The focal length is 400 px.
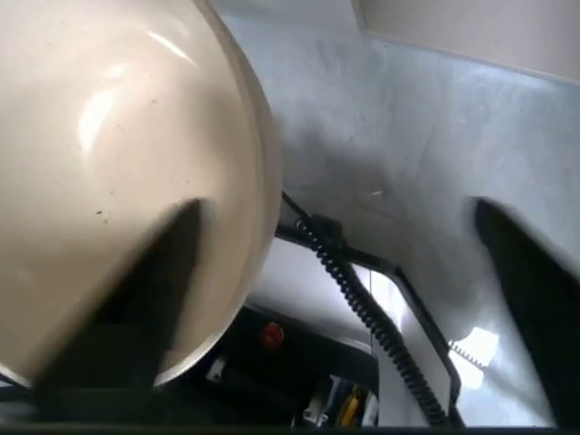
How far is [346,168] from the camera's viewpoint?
683 millimetres

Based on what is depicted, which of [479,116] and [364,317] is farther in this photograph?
[479,116]

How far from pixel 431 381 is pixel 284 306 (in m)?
0.265

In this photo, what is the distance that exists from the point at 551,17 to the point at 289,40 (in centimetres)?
39.1

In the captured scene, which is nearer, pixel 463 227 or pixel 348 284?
pixel 348 284

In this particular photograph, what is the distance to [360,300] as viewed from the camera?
1.425 feet

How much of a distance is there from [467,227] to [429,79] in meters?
0.252

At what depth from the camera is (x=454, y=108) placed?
622mm

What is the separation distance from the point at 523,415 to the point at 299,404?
1.334 ft

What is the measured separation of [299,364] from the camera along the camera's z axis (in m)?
0.621

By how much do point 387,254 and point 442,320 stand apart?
0.150 meters

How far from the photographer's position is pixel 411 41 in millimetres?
491

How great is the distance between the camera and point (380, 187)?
0.672 m

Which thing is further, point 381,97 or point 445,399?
point 381,97

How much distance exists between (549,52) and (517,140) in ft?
0.604

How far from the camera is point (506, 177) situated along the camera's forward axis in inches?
24.30

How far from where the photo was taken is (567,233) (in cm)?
60.4

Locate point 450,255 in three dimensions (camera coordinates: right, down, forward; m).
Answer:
(0.273, 0.064, 0.655)

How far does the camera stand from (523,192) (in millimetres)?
614

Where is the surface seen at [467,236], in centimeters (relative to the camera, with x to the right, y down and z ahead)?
(29.6, 3.1, 64.2)

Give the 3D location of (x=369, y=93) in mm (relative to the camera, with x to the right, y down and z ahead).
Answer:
(133, -208, 652)
